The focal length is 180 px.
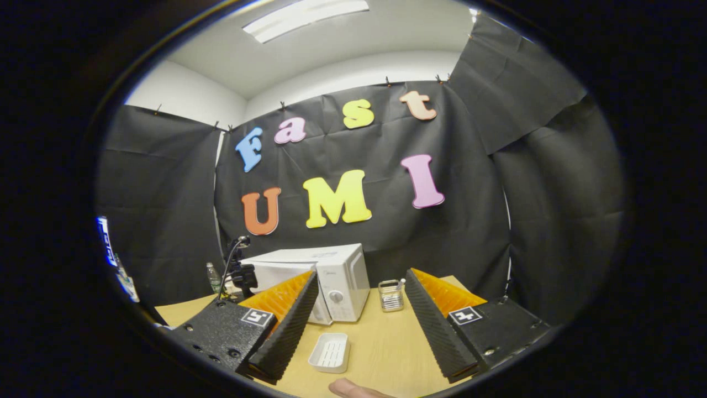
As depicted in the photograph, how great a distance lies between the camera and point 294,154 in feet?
3.41

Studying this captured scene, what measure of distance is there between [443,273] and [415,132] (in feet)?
2.85

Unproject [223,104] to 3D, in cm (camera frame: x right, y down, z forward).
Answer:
(-161.3, -136.1, 136.2)

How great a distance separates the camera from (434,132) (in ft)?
2.74

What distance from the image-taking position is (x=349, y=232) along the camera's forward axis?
895mm

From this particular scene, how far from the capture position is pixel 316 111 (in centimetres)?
106.2

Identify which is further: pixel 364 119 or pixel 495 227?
pixel 364 119

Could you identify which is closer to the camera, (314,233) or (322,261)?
(322,261)

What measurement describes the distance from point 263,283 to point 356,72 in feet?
6.55

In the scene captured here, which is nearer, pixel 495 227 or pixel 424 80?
pixel 495 227

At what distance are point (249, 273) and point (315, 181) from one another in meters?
0.69

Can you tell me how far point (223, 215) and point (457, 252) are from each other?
145.5cm

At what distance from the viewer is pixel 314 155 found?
3.303 feet

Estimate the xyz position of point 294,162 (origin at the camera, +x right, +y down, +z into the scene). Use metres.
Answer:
(-0.385, -0.290, 1.032)

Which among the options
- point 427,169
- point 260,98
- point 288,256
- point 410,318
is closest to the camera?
point 410,318

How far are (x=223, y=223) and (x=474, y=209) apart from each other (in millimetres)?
1529

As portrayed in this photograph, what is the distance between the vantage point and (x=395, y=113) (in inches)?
36.64

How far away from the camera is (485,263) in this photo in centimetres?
67.7

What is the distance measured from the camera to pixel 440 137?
0.82 metres

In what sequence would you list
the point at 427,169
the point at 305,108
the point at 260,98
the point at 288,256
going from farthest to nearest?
the point at 260,98 > the point at 305,108 > the point at 427,169 > the point at 288,256

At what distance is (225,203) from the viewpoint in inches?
39.18

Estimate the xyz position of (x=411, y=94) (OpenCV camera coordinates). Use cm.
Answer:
(37.0, -81.4, 91.7)

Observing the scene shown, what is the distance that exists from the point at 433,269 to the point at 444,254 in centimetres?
10.2
